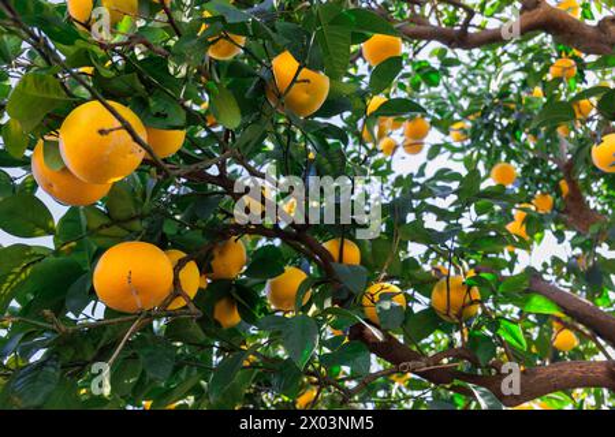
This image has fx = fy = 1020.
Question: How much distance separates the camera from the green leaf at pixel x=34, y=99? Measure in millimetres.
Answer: 900

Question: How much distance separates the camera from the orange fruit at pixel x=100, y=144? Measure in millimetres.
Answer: 894

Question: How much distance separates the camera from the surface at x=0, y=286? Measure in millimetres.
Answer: 1092

